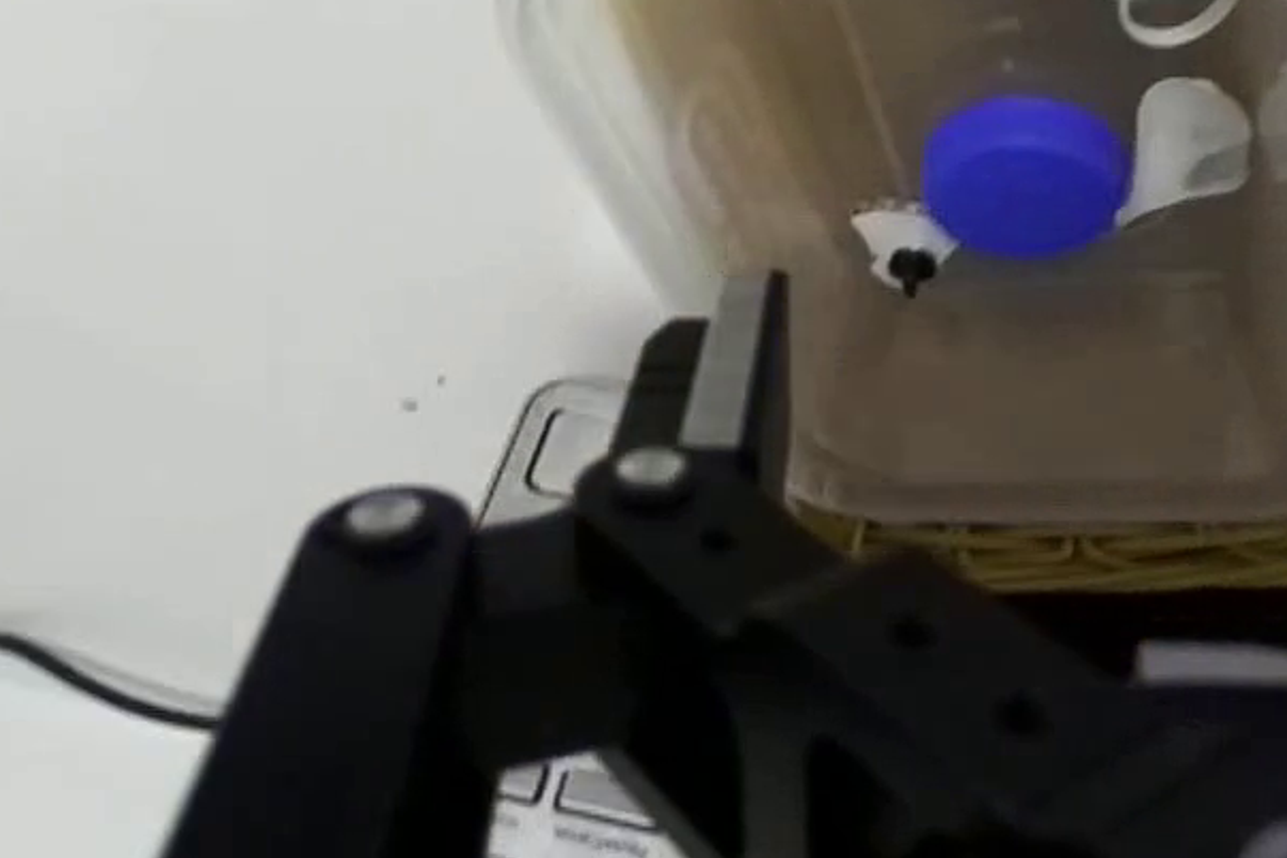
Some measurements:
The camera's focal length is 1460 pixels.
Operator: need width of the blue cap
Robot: 3.9 centimetres
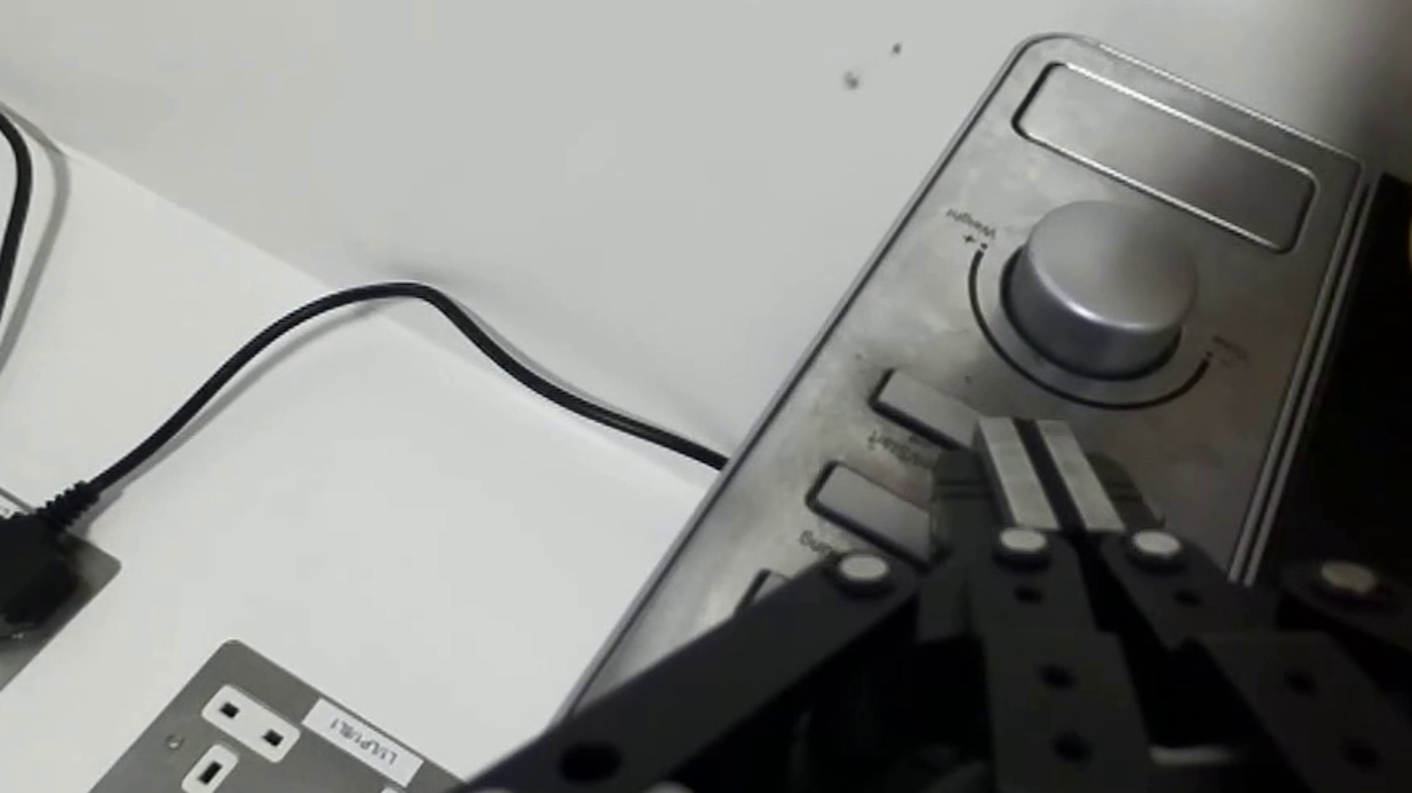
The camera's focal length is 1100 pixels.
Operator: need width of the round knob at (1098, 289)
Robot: 3.0 centimetres
